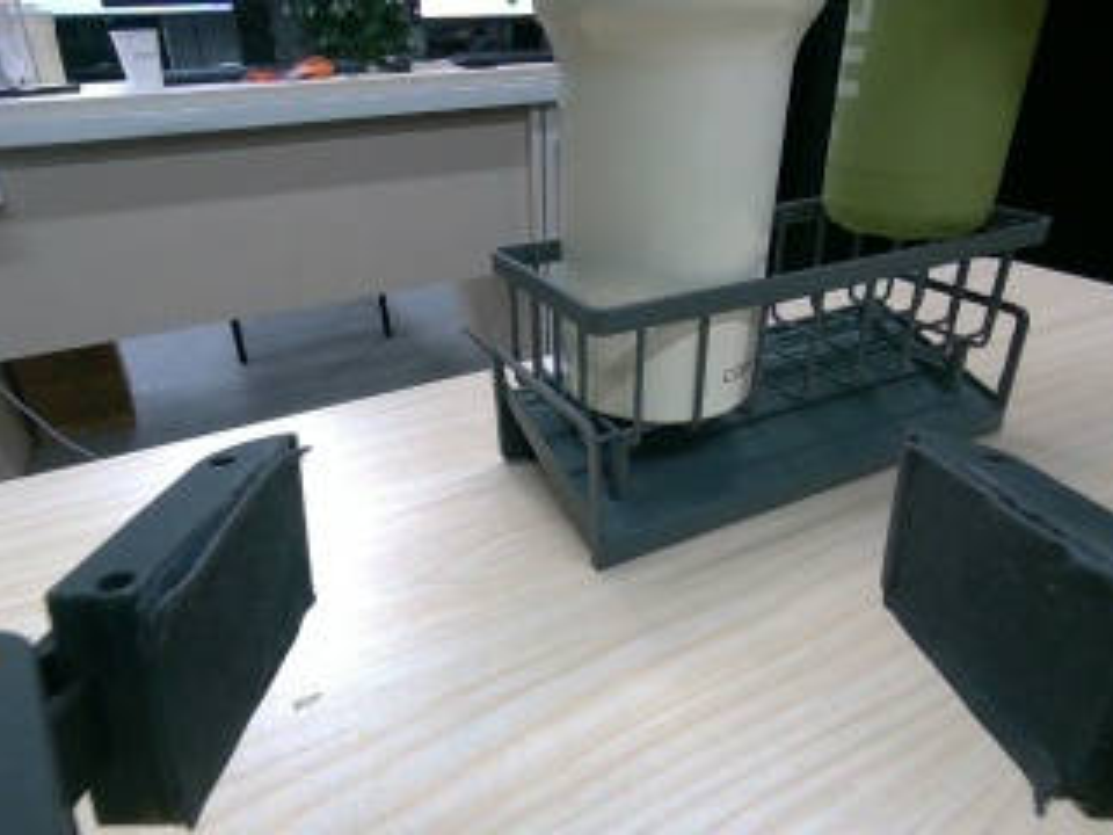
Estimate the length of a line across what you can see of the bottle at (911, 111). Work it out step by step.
True span ≈ 7.0 cm
Opposite edges: (835, 100), (1014, 126)
Apparent span = √((1014 − 835)² + (126 − 100)²) = 181 px
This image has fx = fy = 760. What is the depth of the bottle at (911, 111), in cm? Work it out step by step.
Depth = focal length × true span ÷ apparent span = 760 × 7.0 ÷ 181 = 29.4 cm
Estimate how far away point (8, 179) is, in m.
1.22
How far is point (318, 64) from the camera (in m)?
1.49
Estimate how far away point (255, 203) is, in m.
1.41
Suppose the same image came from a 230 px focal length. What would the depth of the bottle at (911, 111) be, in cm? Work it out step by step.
Depth = focal length × true span ÷ apparent span = 230 × 7.0 ÷ 181 = 8.9 cm
